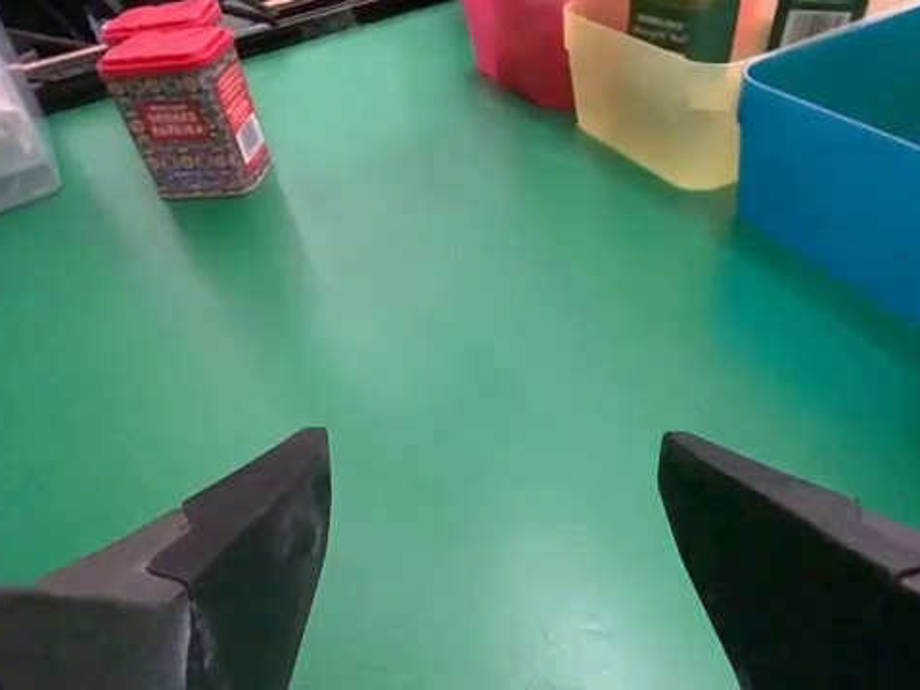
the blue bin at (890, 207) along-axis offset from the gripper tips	12 cm
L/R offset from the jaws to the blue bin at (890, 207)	right 15 cm
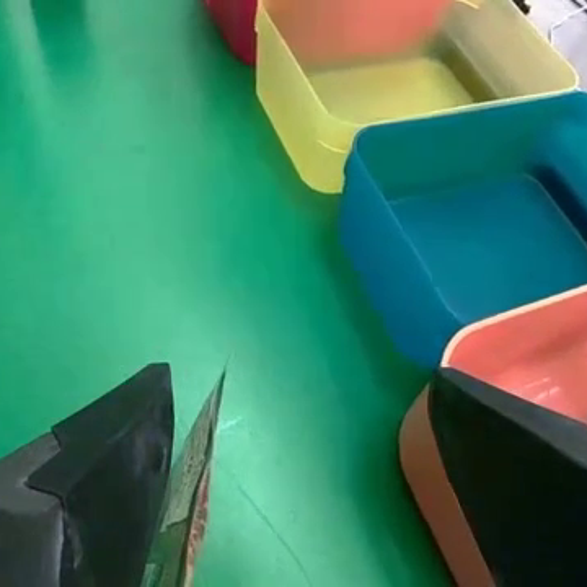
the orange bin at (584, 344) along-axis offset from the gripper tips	18 cm
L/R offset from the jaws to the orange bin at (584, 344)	right 18 cm
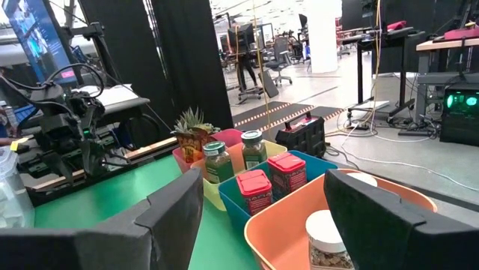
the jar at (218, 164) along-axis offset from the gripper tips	33 cm
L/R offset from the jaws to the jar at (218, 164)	left 6 cm
